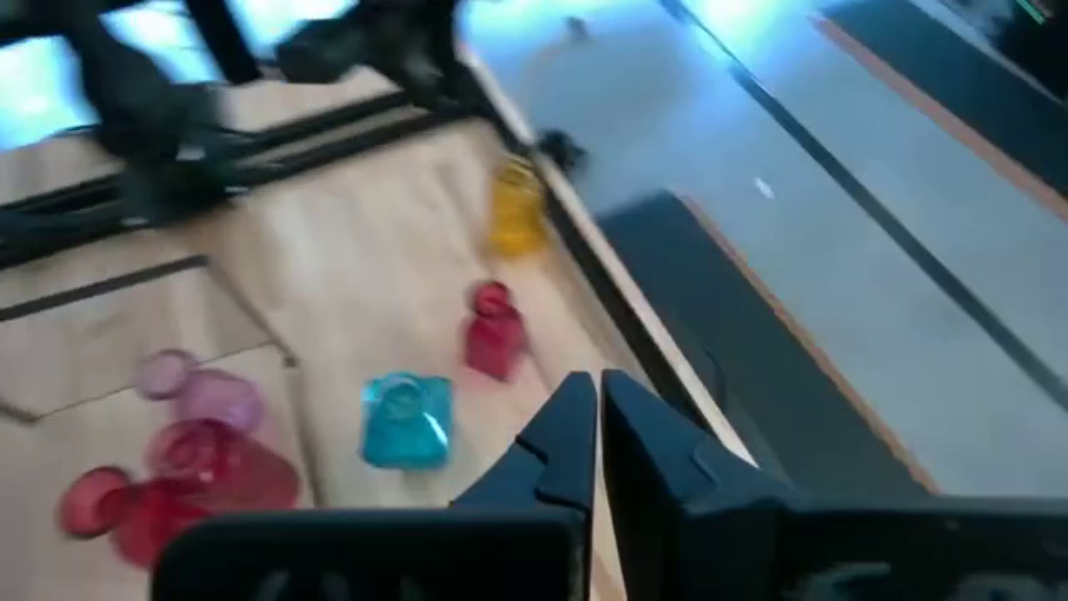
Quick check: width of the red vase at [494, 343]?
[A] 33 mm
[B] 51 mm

[B] 51 mm

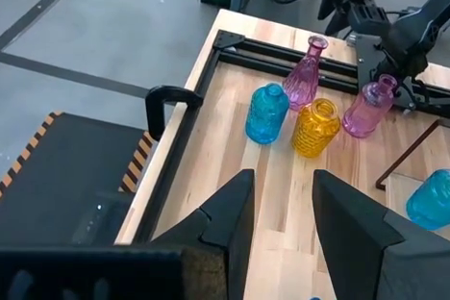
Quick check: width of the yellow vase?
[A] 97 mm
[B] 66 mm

[B] 66 mm

